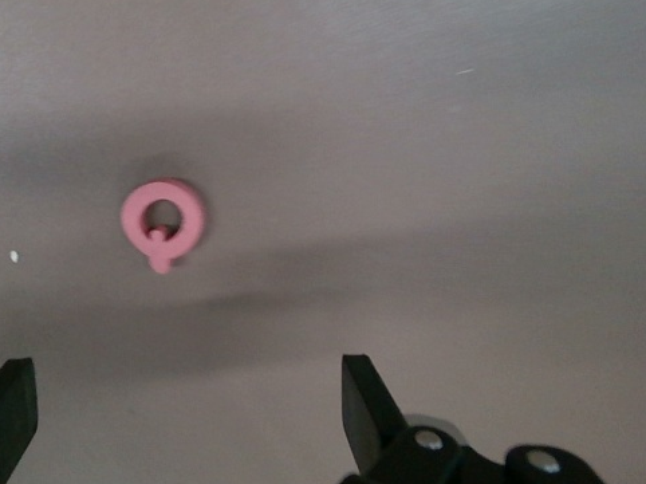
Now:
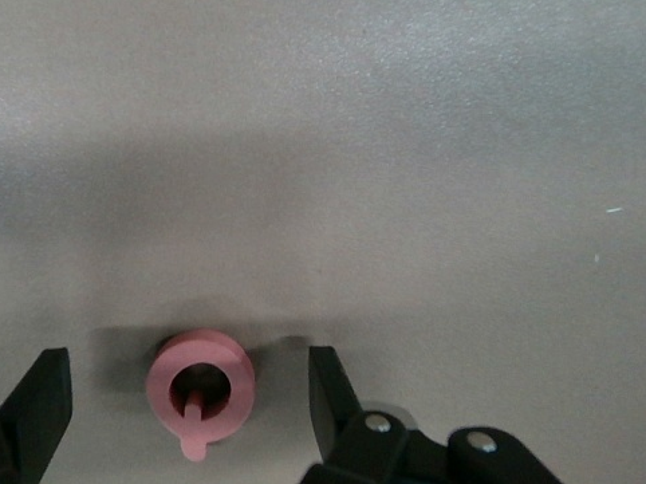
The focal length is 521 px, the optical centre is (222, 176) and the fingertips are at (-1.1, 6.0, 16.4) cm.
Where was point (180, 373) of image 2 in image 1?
[147, 211]
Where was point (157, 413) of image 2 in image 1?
[131, 238]
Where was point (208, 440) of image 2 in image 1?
[171, 256]
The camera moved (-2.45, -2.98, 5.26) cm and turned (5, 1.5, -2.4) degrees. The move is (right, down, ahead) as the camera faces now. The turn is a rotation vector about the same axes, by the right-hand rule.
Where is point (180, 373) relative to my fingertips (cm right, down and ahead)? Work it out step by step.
Same point in image 1: (147, 211)
Lens distortion: small
Corrected for the turn = (147, 211) rotated by (-5, -1.5, 2.4) degrees = (130, 254)
Parallax in y = 254 − 373 = -119 px
Pixels from centre = 254 − 176 = 78 px
Depth = (focal length × move down − pixels from centre × move ahead) ÷ parallax = (521 × (-2.98) − 78 × 5.26) ÷ (-119) = (-1552.58 − 410.28) ÷ (-119) = -1962.86 ÷ (-119) = 16.5 cm
Right of the camera = (x − centre x) × depth ÷ focal length = (180 − 222) × 16.5 ÷ 521 = -1.3 cm
Down from the camera = (y − centre y) × depth ÷ focal length = (373 − 176) × 16.5 ÷ 521 = 6.2 cm
From the fingertips = (right, down, depth) − fingertips = (-1.3, 6.2, 16.5) − (-1.1, 6.0, 16.4) = (-0.2, 0.2, 0.1) cm
Would the fingertips close on that exact spot? yes
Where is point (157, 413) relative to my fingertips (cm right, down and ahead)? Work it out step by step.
Same point in image 1: (131, 238)
Lens distortion: small
Corrected for the turn = (131, 238) rotated by (-5, -1.5, 2.4) degrees = (112, 281)
Parallax in y = 281 − 413 = -132 px
Pixels from centre = 281 − 176 = 105 px
Depth = (focal length × move down − pixels from centre × move ahead) ÷ parallax = (521 × (-2.98) − 105 × 5.26) ÷ (-132) = (-1552.58 − 552.3) ÷ (-132) = -2104.88 ÷ (-132) = 15.9 cm
Right of the camera = (x − centre x) × depth ÷ focal length = (157 − 222) × 15.9 ÷ 521 = -2.0 cm
Down from the camera = (y − centre y) × depth ÷ focal length = (413 − 176) × 15.9 ÷ 521 = 7.2 cm
From the fingertips = (right, down, depth) − fingertips = (-2.0, 7.2, 15.9) − (-1.1, 6.0, 16.4) = (-0.9, 1.2, -0.5) cm
Would the fingertips close on that exact spot? maybe
